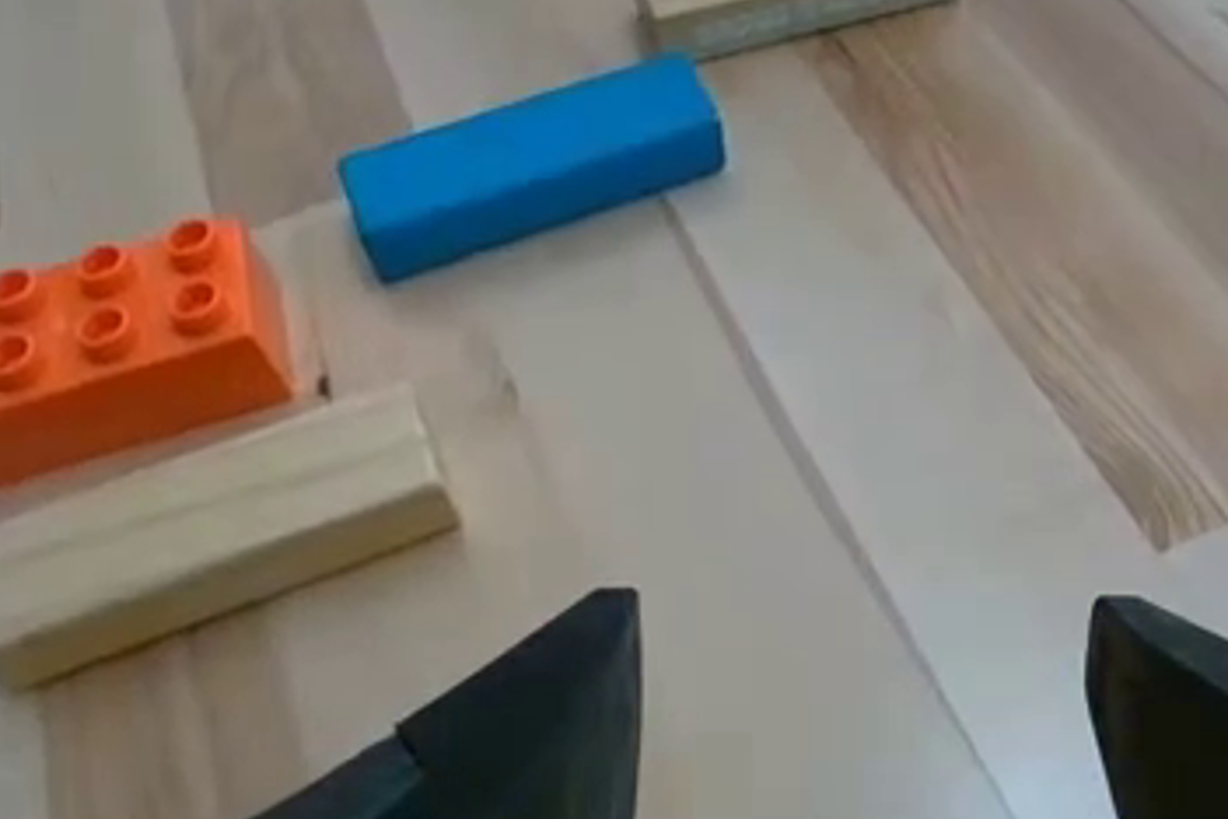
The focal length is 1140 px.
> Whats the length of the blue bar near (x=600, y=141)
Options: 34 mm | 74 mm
74 mm
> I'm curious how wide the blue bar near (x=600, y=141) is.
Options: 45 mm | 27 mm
27 mm
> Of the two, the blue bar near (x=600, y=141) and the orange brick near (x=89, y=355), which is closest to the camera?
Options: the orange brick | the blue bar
the orange brick
